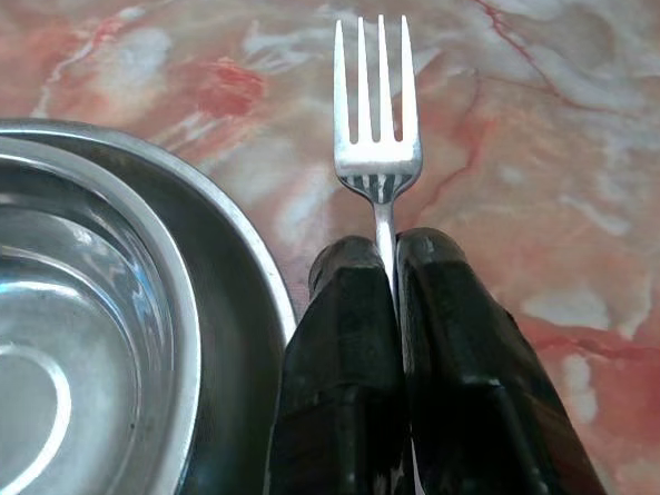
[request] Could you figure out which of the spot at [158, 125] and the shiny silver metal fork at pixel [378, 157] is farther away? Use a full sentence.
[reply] Given the spot at [158, 125] and the shiny silver metal fork at pixel [378, 157], the farther one from the lens is the spot at [158, 125].
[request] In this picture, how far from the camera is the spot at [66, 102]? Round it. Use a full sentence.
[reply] The camera's distance to the spot at [66, 102] comes out to 21 cm.
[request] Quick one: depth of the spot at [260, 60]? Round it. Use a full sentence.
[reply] The distance from the camera to the spot at [260, 60] is 24 cm.
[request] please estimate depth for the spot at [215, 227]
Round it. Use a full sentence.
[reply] The distance from the camera to the spot at [215, 227] is 15 cm.
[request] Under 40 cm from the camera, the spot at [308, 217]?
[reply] Yes
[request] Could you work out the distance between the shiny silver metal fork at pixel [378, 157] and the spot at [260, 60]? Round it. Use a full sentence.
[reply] The actual distance between the shiny silver metal fork at pixel [378, 157] and the spot at [260, 60] is close to 15 cm.
